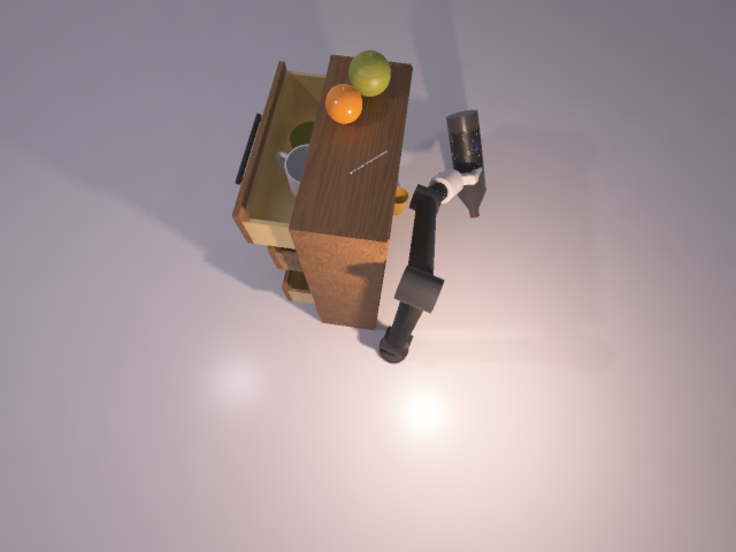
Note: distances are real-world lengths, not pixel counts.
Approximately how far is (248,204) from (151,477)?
83.5 cm

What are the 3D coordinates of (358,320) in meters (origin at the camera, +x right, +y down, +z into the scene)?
(-0.028, 0.126, 1.108)

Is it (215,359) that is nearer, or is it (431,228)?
(431,228)

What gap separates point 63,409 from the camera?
1.095m

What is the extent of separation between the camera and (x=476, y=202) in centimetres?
119.2

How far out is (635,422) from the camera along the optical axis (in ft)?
3.649

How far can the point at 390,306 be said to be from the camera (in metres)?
1.223

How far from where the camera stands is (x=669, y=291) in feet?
4.132

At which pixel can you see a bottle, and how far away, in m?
[467, 155], 1.114 m

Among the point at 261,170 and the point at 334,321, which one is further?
the point at 334,321

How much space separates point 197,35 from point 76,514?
1.739m

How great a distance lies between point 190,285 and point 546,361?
1.121m

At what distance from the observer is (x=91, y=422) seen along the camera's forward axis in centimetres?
108.4

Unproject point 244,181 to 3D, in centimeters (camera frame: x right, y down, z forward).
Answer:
(-21.5, -16.5, 68.1)

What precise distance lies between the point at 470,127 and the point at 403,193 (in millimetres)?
307

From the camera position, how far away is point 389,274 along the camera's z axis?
1.262 meters

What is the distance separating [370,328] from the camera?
1175 millimetres

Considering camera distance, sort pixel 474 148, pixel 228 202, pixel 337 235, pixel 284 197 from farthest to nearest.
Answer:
pixel 228 202 → pixel 474 148 → pixel 284 197 → pixel 337 235
